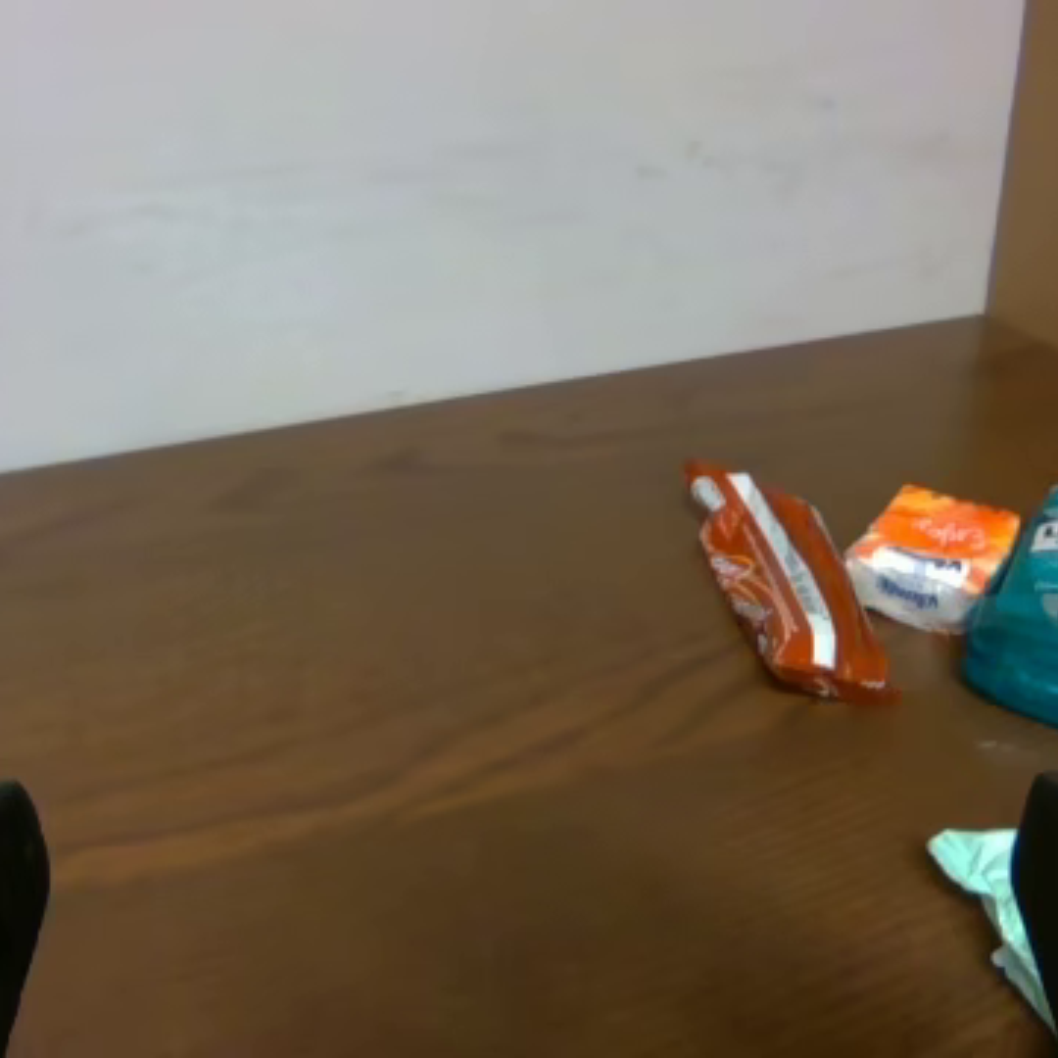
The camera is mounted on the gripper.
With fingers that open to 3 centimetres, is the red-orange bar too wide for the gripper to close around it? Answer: Yep.
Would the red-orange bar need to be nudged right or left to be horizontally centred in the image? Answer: Left.
